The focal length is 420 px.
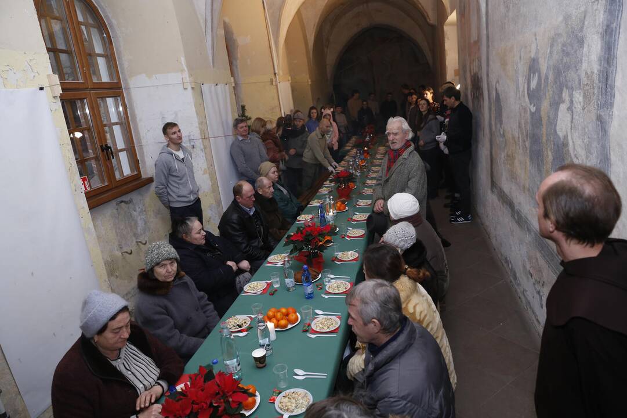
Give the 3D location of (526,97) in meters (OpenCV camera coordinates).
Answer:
(1.92, -1.00, 3.75)

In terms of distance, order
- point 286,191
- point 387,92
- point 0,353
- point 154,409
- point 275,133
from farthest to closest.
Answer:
point 387,92 > point 275,133 > point 286,191 > point 0,353 > point 154,409

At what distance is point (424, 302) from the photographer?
281 centimetres

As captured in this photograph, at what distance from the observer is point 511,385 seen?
11.0 ft

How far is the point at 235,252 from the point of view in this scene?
4773 millimetres

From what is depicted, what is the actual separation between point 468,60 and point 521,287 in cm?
455

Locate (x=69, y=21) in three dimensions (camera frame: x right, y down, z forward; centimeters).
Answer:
(-319, -245, 546)

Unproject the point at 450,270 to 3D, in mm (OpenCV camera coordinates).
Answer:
(1814, 807, 5516)

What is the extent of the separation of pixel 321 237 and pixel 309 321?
1.03m

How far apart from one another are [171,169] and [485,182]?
461cm

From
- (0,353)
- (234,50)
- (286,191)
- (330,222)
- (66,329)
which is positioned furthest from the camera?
(234,50)

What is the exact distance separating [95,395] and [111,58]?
5540mm

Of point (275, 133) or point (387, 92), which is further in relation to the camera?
point (387, 92)

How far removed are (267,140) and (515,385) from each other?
21.5ft

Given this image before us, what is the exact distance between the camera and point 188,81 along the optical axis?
6.73 meters

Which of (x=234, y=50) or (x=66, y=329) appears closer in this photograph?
(x=66, y=329)

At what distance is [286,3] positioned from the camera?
12.4m

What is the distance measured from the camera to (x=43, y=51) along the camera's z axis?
371 cm

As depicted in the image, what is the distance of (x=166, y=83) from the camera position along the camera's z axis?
6.70 metres

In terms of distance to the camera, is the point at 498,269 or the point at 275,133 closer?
the point at 498,269

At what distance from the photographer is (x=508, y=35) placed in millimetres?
4234

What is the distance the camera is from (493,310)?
449cm

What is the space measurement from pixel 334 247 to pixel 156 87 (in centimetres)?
437
